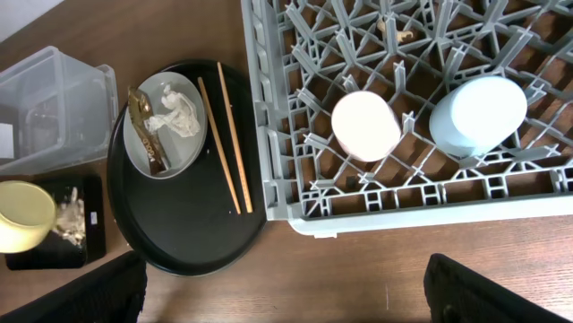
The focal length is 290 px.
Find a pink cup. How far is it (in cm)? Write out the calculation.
Pixel: (367, 126)
Edge pixels: (337, 140), (393, 112)
Apparent size = sqrt((393 - 337)^2 + (140 - 112)^2) = 63 px
True size: about 6.1 cm
Depth = focal length * true size / apparent size = 290 * 6.1 / 63 = 28.1 cm
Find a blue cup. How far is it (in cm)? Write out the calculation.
Pixel: (477, 113)
Edge pixels: (456, 88), (499, 144)
Apparent size = sqrt((499 - 456)^2 + (144 - 88)^2) = 71 px
True size: about 6.3 cm
Depth = focal length * true size / apparent size = 290 * 6.3 / 71 = 25.7 cm
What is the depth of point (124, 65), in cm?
58.6
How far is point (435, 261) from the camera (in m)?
0.089
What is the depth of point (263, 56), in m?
0.377
